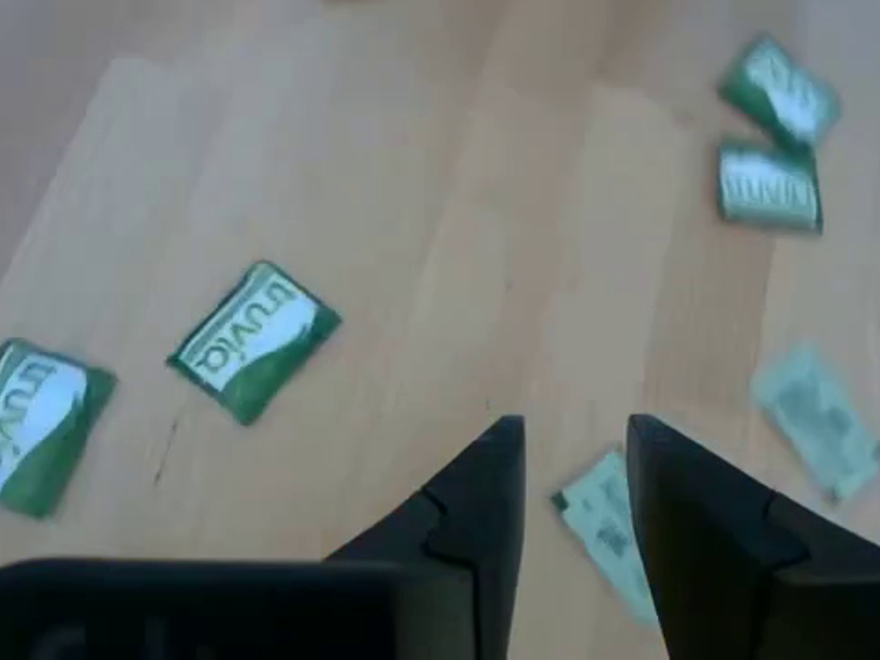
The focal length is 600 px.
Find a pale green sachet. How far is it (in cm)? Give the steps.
Pixel: (800, 395)
Edge pixels: (775, 363), (867, 485)
Span in the image = sqrt((867 - 775)^2 + (485 - 363)^2) = 153 px
Physical span ≈ 6.2 cm
Distance = focal length * physical span / span in the image = 600 * 6.2 / 153 = 24.3 cm
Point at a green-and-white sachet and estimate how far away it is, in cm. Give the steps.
Pixel: (259, 338)
Edge pixels: (209, 391), (301, 286)
Span in the image = sqrt((301 - 209)^2 + (391 - 286)^2) = 140 px
Physical span ≈ 4.9 cm
Distance = focal length * physical span / span in the image = 600 * 4.9 / 140 = 21.0 cm
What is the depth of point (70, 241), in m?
0.213
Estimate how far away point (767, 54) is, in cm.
27.8
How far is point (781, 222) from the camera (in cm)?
26.2
